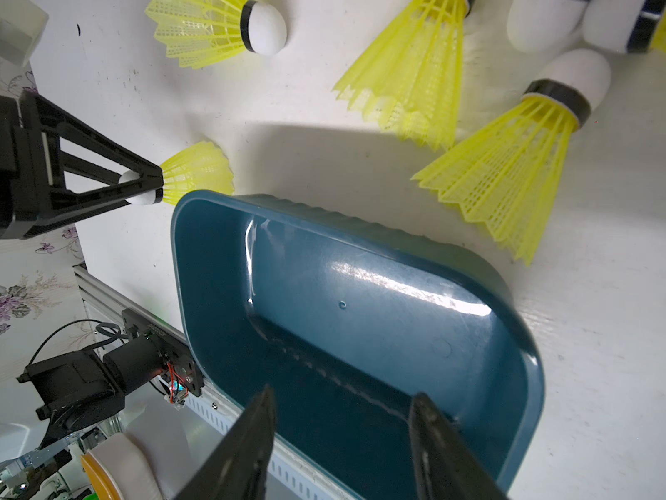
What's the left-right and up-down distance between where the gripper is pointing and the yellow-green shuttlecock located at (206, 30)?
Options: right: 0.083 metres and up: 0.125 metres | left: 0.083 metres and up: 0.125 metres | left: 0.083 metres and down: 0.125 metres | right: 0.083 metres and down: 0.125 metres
left: 0.083 metres and up: 0.125 metres
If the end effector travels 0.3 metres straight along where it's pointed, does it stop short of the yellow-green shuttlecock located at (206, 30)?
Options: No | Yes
No
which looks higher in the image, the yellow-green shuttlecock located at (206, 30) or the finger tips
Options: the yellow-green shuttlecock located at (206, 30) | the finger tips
the yellow-green shuttlecock located at (206, 30)
